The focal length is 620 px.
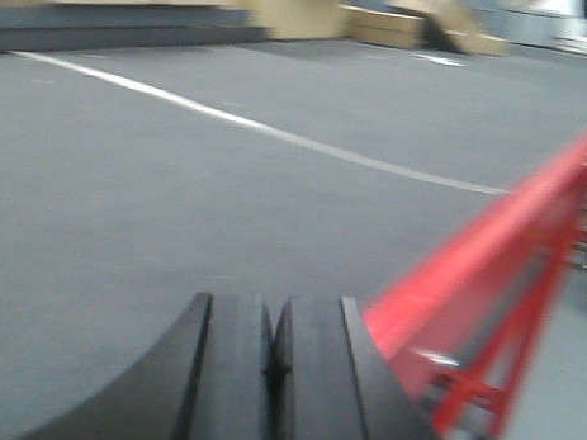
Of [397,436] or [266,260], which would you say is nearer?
[397,436]

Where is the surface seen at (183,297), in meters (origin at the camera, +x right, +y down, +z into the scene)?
(-0.072, 0.051, 0.410)

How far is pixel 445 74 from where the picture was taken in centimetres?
188.6

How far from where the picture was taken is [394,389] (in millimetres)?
97

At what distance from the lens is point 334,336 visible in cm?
11.0

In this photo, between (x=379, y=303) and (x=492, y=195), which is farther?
(x=492, y=195)

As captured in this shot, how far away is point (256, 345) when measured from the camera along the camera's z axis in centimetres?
10.6

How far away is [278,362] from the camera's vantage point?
0.342ft

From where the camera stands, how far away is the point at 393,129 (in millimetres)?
868

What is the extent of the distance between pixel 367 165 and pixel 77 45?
71.1 centimetres

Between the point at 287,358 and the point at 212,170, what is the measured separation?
1.807 feet

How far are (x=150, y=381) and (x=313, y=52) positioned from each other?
1.565 m

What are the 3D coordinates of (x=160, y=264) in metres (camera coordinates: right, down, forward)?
(-0.094, 0.032, 0.442)

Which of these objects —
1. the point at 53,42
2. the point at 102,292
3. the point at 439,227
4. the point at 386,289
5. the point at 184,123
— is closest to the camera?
the point at 102,292

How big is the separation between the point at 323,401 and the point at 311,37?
1888 mm

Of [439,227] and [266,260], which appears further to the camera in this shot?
[439,227]

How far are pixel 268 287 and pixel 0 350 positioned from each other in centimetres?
19.5

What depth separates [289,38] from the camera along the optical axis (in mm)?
1794

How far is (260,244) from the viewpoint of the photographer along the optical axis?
19.11 inches

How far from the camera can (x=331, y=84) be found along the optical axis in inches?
44.72

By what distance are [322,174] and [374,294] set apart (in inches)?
6.56

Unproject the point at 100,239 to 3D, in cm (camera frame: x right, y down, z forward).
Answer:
(-14.6, 1.4, 47.1)

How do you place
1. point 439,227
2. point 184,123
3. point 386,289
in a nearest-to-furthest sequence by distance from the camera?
1. point 386,289
2. point 439,227
3. point 184,123
